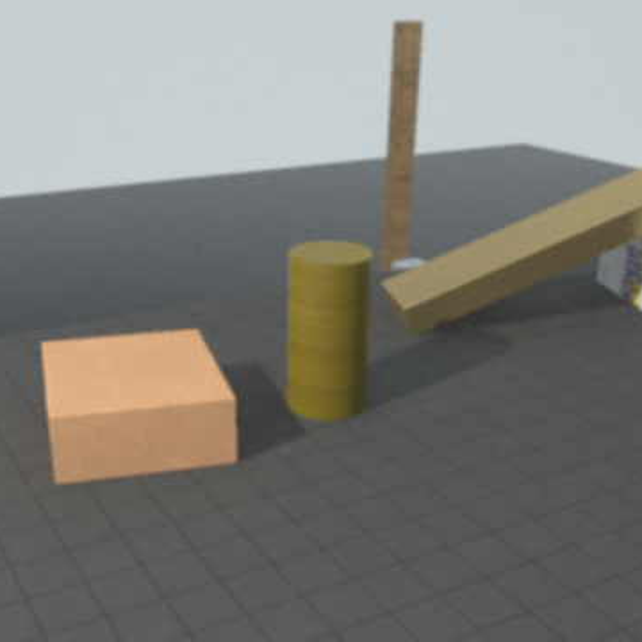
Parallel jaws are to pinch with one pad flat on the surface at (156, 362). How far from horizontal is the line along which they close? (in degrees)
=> Roughly 90 degrees
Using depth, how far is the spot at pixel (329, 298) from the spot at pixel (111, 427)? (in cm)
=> Roughly 12.7 cm
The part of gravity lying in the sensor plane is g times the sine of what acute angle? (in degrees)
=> Roughly 69 degrees
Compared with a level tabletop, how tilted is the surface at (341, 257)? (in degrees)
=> Roughly 2 degrees
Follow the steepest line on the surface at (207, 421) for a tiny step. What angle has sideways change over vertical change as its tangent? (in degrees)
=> Roughly 0 degrees
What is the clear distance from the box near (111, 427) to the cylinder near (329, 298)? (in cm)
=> Roughly 4.2 cm
